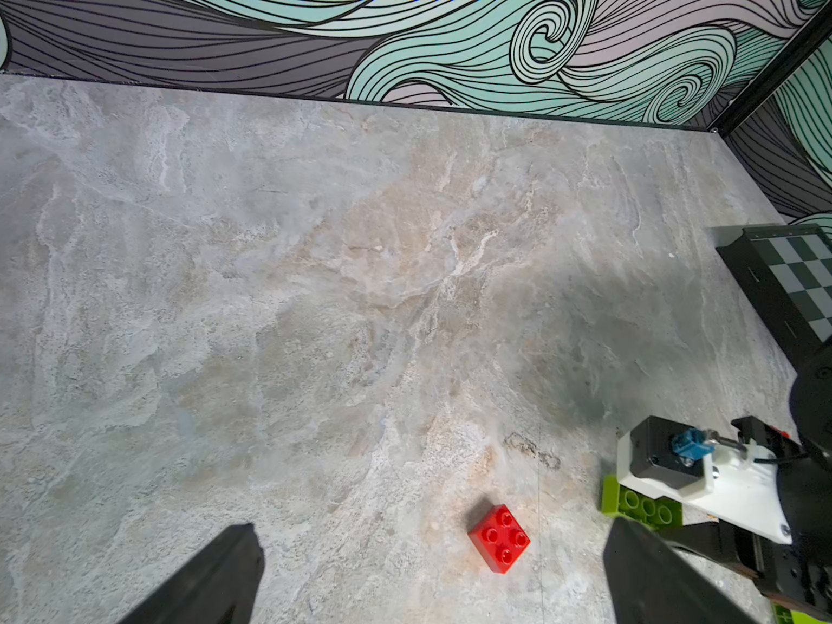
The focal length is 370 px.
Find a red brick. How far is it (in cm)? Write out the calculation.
Location: (498, 537)
Opposite edges: (480, 553), (519, 525)
Size in the image = √((519 - 480)² + (553 - 525)²) = 48 px
Physical size ≈ 3.6 cm
Distance = focal length · physical size / size in the image = 370 · 3.6 / 48 = 27.8 cm
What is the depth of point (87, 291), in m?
0.292
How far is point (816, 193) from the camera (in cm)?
64.5
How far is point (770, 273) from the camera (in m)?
0.485
